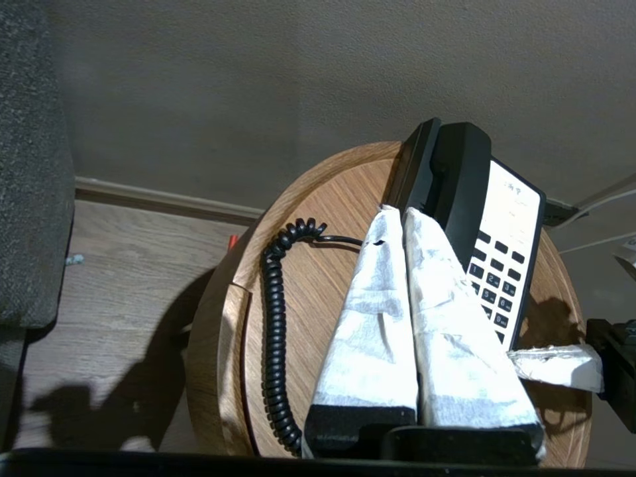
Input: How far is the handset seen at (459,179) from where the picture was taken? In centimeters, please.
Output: 34.4 centimeters.
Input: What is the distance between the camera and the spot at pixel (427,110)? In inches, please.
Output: 20.8 inches.
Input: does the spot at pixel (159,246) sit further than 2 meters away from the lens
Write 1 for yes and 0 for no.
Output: 0
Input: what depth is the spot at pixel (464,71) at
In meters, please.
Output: 0.455 meters.
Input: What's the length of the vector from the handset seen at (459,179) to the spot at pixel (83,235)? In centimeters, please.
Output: 75.5 centimeters.
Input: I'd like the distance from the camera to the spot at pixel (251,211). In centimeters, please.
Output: 88.7 centimeters.
